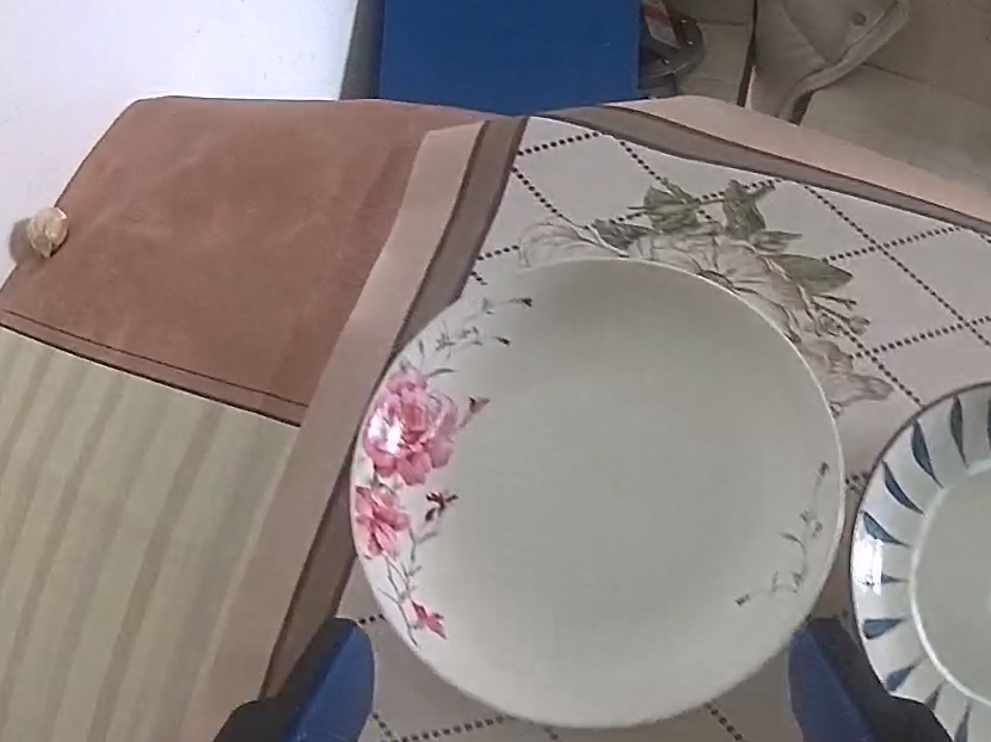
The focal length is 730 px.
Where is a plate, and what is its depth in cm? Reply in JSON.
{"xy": [595, 502], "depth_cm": 32.6}
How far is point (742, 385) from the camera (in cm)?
32.8
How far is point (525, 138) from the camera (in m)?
0.390
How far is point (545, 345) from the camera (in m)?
0.347
